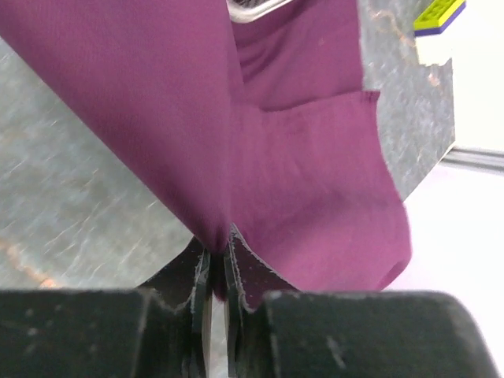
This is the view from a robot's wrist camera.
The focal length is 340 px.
The TCP must translate sideways to align with the cloth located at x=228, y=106, by 0.8 cm to the right.
Counting only the direction the gripper points, the cloth is ahead of the jaw tips by 14.7 cm.
